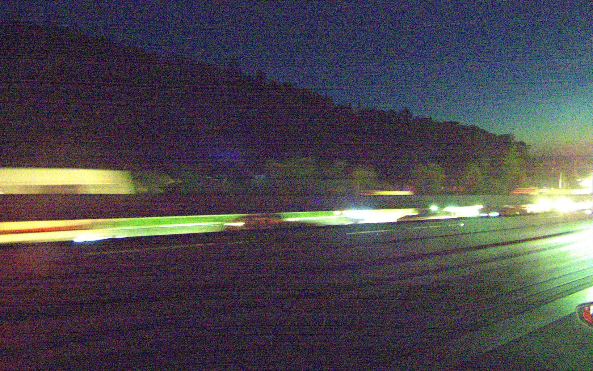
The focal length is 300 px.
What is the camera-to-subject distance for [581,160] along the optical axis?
68.3 meters

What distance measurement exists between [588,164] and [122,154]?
105 meters

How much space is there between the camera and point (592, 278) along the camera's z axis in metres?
5.36

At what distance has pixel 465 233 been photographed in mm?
3995

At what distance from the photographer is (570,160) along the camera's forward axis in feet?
226

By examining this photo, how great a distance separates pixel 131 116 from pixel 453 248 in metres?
84.7

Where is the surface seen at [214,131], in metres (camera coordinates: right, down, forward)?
(-21.32, -13.82, 77.32)

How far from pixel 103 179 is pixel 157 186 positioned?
37.1 ft

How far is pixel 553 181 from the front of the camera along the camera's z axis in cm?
7263

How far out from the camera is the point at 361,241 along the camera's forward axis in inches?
121

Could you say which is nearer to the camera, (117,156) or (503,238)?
(503,238)

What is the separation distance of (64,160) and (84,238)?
76626 millimetres

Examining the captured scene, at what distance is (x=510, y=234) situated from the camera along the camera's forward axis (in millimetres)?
4597

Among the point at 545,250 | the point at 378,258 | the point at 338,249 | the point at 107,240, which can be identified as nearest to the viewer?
the point at 107,240

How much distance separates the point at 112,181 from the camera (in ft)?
40.6

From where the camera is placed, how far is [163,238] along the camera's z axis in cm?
219

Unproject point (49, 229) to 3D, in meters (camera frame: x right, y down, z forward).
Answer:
(-1.60, 0.26, 1.95)

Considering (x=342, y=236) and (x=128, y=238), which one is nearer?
(x=128, y=238)

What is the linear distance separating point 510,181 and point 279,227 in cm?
7212

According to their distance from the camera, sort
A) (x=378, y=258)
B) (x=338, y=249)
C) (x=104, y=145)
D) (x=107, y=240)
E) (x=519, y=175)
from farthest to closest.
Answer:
(x=104, y=145) → (x=519, y=175) → (x=378, y=258) → (x=338, y=249) → (x=107, y=240)

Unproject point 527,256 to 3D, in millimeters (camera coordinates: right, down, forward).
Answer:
(3643, 1045, 4842)

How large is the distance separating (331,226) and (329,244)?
20cm

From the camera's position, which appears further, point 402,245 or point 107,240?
point 402,245
